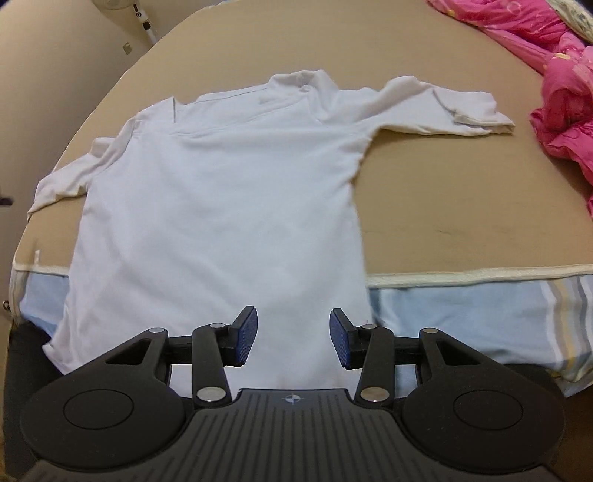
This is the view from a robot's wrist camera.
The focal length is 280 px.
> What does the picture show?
A white long-sleeved shirt is spread out on a tan surface, with a black two-fingered gripper in front and pink fabric at the upper right.
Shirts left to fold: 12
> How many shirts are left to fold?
12 shirts
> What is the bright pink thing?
Crumpled fabric
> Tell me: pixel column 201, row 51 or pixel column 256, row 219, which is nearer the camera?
pixel column 256, row 219
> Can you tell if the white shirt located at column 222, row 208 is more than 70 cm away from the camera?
No.
